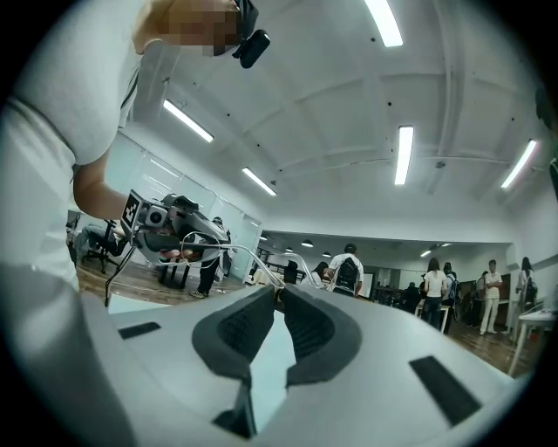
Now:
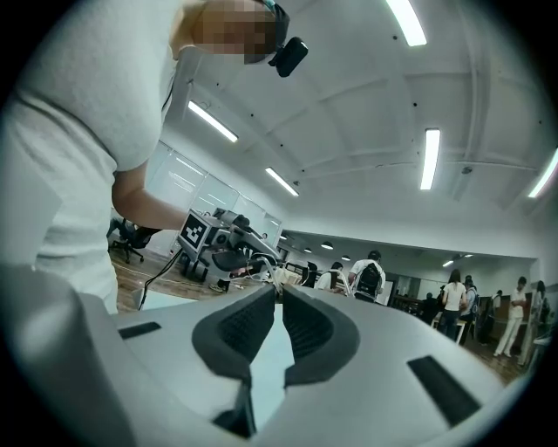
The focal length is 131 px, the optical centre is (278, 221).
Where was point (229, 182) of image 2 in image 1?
[206, 183]
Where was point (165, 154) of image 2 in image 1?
[138, 156]
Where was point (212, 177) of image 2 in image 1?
[187, 179]
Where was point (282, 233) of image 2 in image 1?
[262, 234]
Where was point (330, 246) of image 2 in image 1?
[310, 244]
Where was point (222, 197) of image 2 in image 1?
[199, 199]
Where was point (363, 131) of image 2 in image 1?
[338, 130]
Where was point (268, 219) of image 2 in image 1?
[247, 220]
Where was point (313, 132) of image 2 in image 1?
[289, 132]
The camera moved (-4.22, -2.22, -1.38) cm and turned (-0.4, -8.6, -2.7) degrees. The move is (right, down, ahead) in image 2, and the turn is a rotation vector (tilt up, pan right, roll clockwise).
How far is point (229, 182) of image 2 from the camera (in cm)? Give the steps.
Match in image 1: (206, 183)
Lens distortion: too large to triangulate
Depth by eye: about 405.0 cm
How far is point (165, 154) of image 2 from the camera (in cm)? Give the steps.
Match in image 1: (138, 156)
Lens distortion: too large to triangulate
Depth by eye: about 274.9 cm
